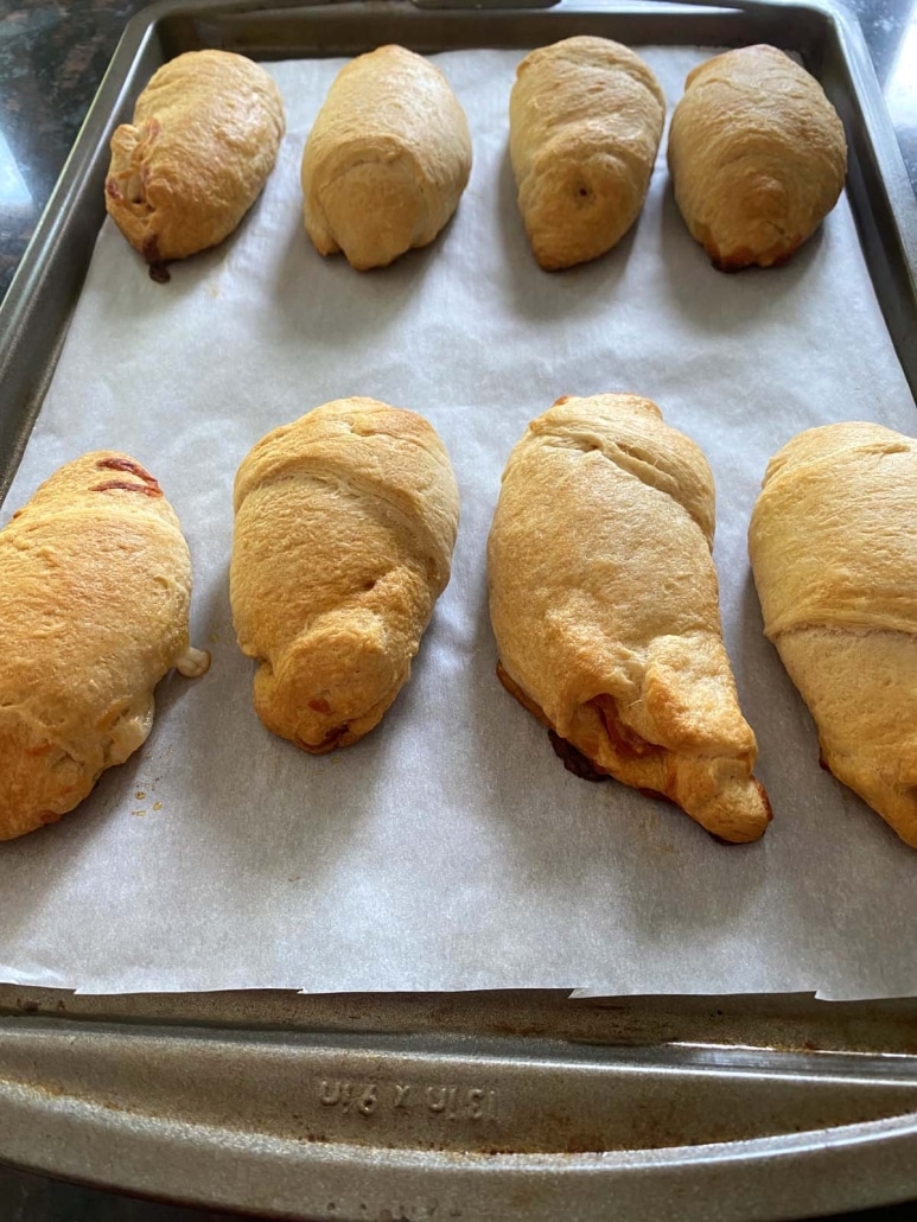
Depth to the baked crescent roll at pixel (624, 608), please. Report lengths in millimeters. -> 262 mm
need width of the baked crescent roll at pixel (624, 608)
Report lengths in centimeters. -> 4.8 cm
